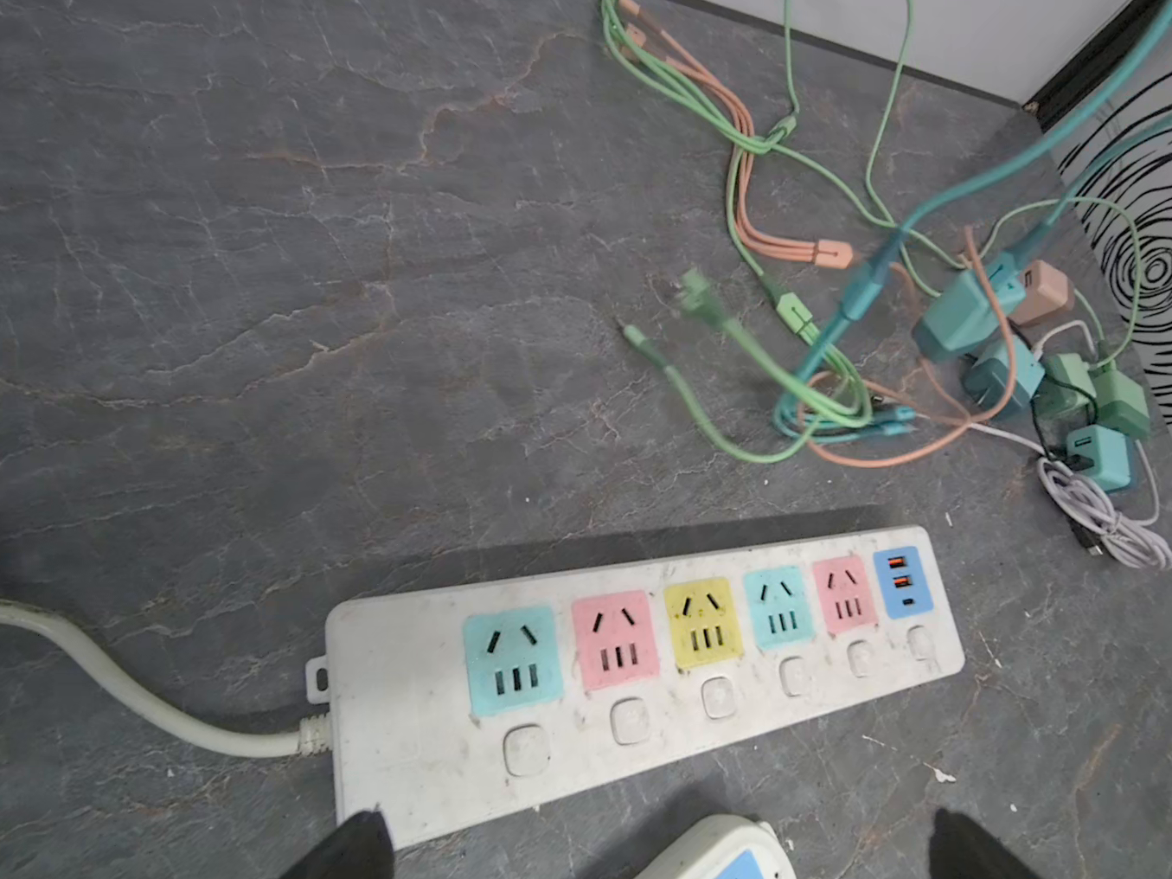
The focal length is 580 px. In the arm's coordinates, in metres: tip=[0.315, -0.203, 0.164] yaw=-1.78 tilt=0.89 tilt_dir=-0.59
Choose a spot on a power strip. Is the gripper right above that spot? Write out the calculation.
Power strip: at (413, 697)
Spot straight below the gripper: (502, 778)
Offset right in the image ≈ -0.033 m
Offset up in the image ≈ 0.026 m
Image right, in the arm's axes = (cos(yaw), sin(yaw)) = (cos(-1.78), sin(-1.78)) = (-0.208, -0.978)
Image up, in the arm's axes = (-sin(yaw), cos(yaw)) = (0.978, -0.208)
Move = offset right × image right + offset up × image up = -0.033 × (-0.208, -0.978) + 0.026 × (0.978, -0.208) = (0.032, 0.027) m
Target = tip + move = (0.315, -0.203) + (0.032, 0.027) = (0.347, -0.176) m
Distance to move = √(0.032² + 0.027²) = 0.042 m
Lined up (within 0.02 m)? 0.042 ≥ 0.02, so no
